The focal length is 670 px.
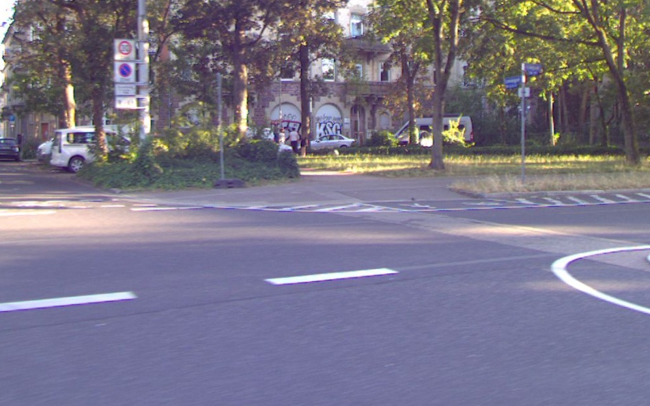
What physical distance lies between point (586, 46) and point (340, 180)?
1825cm

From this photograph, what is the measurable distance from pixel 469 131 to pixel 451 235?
3823 centimetres

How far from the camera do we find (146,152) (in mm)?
18777

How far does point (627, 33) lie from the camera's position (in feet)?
105

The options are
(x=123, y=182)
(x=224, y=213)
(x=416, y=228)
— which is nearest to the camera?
(x=416, y=228)

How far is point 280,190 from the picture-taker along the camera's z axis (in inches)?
694

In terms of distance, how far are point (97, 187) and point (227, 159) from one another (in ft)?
13.4

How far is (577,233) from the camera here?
35.3 ft

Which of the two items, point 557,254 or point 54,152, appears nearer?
point 557,254

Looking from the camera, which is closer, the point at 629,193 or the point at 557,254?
the point at 557,254

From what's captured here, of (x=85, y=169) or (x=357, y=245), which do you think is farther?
(x=85, y=169)

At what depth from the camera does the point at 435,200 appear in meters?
16.3

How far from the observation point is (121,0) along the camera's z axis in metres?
22.0

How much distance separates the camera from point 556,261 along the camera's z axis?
27.6 ft

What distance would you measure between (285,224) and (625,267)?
17.5 ft

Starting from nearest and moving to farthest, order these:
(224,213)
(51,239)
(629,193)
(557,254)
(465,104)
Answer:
(557,254) < (51,239) < (224,213) < (629,193) < (465,104)

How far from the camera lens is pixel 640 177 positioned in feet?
72.0

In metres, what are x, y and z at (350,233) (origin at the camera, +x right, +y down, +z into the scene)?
(0.37, 0.44, 10.49)

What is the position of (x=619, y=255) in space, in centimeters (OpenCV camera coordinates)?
(361, 60, 875)

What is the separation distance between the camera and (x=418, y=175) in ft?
72.5

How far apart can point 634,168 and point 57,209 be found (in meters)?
22.2

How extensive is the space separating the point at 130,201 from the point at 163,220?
3.66m

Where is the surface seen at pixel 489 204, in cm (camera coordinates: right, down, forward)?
(374, 0, 1590)
